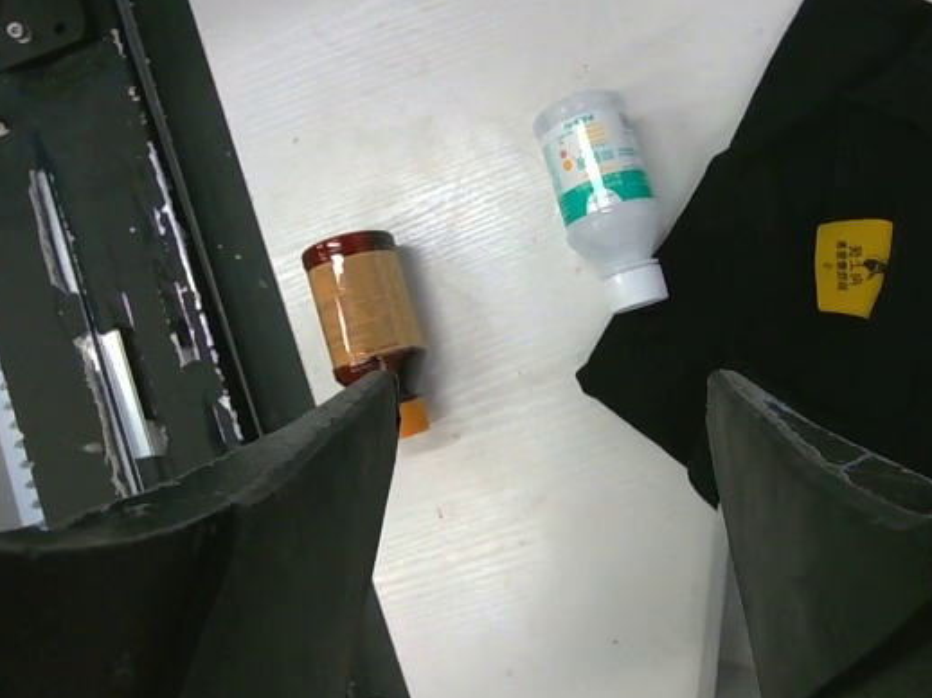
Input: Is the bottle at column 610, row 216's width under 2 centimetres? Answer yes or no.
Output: No
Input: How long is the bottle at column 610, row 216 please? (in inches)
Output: I'd say 3.9 inches.
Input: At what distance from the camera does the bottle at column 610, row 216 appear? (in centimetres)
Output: Roughly 31.4 centimetres from the viewpoint.
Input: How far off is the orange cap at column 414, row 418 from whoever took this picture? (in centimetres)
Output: It's 32.9 centimetres away.
